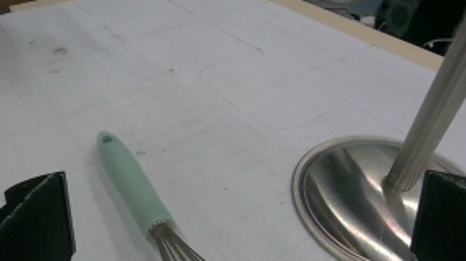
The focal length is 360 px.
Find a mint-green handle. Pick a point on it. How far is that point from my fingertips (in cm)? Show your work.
Where the fingertips would meet: pixel (231, 190), depth ≈ 11.2 cm
Mint-green handle: pixel (147, 210), depth ≈ 23.1 cm
Ahead = object depth - fingertip depth = 23.1 - 11.2 = 11.9 cm
Right of the fingertips ≈ -4.4 cm
Down from the fingertips ≈ 2.0 cm
Distance = √(ahead² + right² + down²) = √(11.9² + (-4.4)² + 2.0²) = 12.8 cm
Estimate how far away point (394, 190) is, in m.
0.260
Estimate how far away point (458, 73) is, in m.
0.190
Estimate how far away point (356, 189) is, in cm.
26.7
